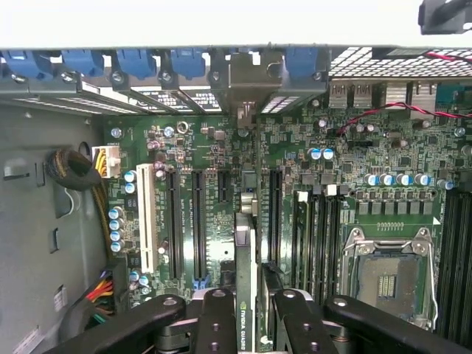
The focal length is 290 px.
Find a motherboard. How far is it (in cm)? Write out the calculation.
Pixel: (341, 210)
Opposite edges: (112, 238), (443, 218)
Apparent span = √((443 - 112)² + (238 - 218)²) = 332 px
Actual span ≈ 27.1 cm
Depth = focal length × actual span / apparent span = 290 × 27.1 / 332 = 23.7 cm
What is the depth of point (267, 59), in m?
0.116
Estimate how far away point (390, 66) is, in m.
0.156
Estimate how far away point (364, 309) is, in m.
0.095
